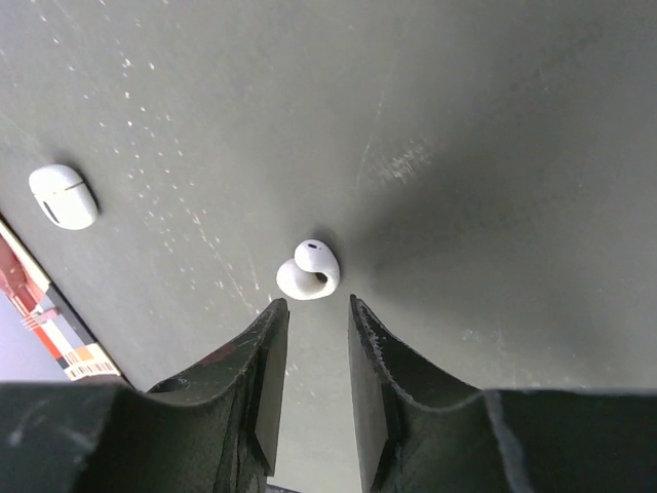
I'm curious how wide the earbud is. A rough figure will do. Say it as you would aloud.
Answer: Two centimetres
Say how far the lid near (51, 179) is from the earbud near (309, 276). A rough figure will do. Say it as you would aloud.
Answer: Twenty-one centimetres
Can you see whether the lid or the earbud is farther from the camera?
Answer: The lid
